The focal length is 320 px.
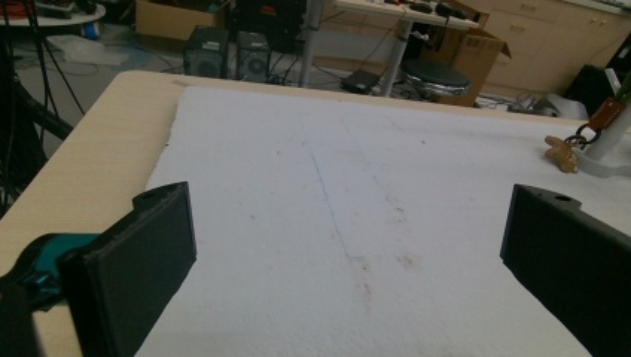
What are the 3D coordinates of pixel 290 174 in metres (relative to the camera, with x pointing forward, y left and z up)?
(0.284, 0.022, 0.003)

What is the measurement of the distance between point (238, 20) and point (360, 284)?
2.73m

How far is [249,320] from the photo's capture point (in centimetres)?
17.4

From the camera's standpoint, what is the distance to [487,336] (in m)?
0.19

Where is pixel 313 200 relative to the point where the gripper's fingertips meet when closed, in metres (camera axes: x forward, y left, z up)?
(0.150, 0.012, -0.010)

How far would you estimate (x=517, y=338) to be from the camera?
0.20 meters

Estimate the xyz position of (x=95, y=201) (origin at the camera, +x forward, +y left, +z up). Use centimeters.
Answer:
(24.4, 16.7, -1.8)

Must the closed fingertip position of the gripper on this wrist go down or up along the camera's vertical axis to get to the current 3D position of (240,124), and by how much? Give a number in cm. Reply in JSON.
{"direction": "up", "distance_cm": 6.4}

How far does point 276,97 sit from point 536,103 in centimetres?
262.0

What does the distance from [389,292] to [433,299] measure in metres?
0.03

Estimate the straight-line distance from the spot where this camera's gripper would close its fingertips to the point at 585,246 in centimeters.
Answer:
6.6

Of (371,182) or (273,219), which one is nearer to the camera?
(273,219)

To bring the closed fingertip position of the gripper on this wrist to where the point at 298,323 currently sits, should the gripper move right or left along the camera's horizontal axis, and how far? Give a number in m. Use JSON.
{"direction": "left", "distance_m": 0.019}

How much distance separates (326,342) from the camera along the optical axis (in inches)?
6.76

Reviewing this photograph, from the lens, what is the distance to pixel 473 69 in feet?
6.92

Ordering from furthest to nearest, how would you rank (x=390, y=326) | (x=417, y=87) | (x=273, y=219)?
(x=417, y=87) > (x=273, y=219) > (x=390, y=326)

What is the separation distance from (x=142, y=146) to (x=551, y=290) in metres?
0.33

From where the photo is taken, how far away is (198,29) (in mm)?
1610

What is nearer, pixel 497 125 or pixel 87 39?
pixel 497 125

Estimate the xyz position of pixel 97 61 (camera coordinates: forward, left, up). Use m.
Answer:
(1.919, 1.308, 0.700)

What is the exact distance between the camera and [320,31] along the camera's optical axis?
2368 mm

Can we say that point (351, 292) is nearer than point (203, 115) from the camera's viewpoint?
Yes

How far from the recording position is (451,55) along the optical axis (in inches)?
83.48

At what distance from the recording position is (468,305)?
20.7cm

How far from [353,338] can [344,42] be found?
2.49m

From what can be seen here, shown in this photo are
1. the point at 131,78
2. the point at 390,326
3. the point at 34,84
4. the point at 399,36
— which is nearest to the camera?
the point at 390,326

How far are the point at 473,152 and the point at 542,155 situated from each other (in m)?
0.11
